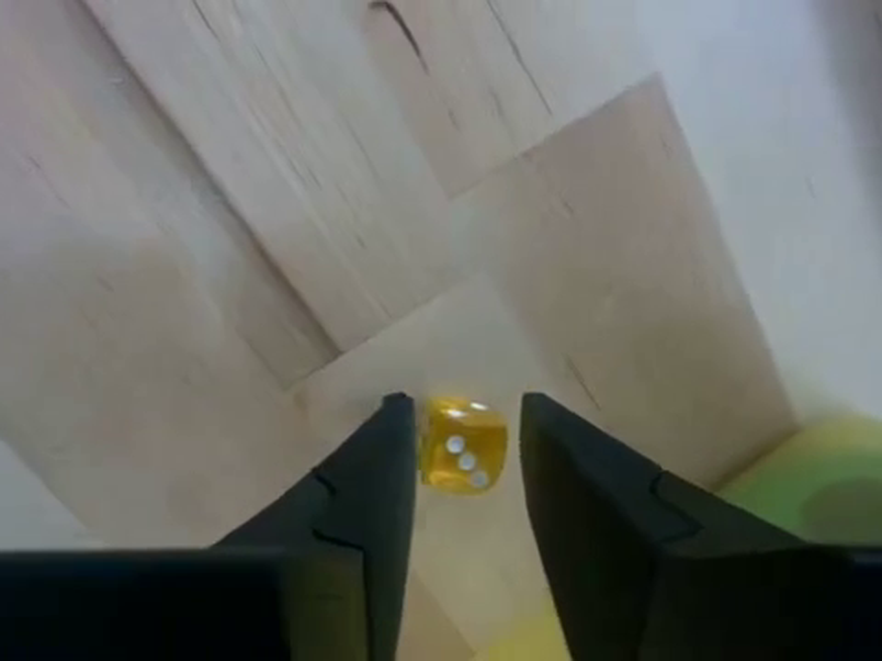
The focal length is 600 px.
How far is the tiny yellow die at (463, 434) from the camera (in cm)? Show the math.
Actual span ≈ 1.8 cm
Edge pixels: (463, 399), (463, 492)
Apparent span = 492 − 399 = 93 px
Distance = focal length × actual span / apparent span = 600 × 1.8 / 93 = 11.6 cm
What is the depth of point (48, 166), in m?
0.093
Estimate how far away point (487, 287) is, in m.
0.110
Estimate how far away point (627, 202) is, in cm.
11.1
